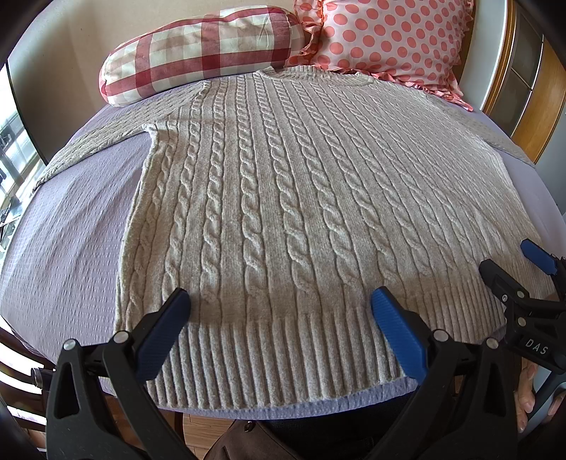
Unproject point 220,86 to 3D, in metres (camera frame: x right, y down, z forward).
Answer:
(-0.099, -0.229, 0.279)

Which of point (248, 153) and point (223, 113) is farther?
point (223, 113)

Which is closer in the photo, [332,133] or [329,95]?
[332,133]

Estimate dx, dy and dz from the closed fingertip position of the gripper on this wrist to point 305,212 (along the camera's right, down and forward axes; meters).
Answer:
(0.015, -0.047, 0.011)

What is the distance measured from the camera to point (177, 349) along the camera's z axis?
0.303 feet

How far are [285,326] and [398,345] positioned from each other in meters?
0.06

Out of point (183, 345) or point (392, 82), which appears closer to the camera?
point (183, 345)

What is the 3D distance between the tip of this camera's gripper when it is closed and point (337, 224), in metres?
0.05

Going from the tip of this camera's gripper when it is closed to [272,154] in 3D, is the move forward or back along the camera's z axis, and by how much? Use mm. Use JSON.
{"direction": "forward", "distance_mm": 46}

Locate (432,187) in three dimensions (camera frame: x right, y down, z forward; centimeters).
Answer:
(13.4, -3.9, 15.8)

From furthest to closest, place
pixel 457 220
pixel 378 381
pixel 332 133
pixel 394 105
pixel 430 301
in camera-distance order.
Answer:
pixel 394 105, pixel 332 133, pixel 457 220, pixel 430 301, pixel 378 381

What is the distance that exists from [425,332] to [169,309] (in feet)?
0.36

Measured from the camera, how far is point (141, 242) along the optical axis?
12.4cm

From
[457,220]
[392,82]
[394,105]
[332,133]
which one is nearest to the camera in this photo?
[457,220]

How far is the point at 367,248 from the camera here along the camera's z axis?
0.412ft

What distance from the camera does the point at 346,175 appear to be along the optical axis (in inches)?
6.37

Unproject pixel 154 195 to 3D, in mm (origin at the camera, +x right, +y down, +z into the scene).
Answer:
(-101, -28, 148)

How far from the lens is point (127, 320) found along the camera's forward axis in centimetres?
9.5

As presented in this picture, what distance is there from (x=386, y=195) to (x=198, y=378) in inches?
6.73

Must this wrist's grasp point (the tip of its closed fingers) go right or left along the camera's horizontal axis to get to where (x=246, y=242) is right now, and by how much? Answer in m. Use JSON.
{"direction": "left", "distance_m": 0.022}

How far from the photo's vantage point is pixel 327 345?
0.10 m

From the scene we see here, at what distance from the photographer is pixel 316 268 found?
119 mm

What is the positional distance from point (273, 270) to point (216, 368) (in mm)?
62

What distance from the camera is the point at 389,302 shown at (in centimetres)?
8.9

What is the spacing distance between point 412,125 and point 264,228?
24.8 centimetres

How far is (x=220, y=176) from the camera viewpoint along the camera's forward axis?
16.1 centimetres

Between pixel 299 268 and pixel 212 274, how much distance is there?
0.161ft
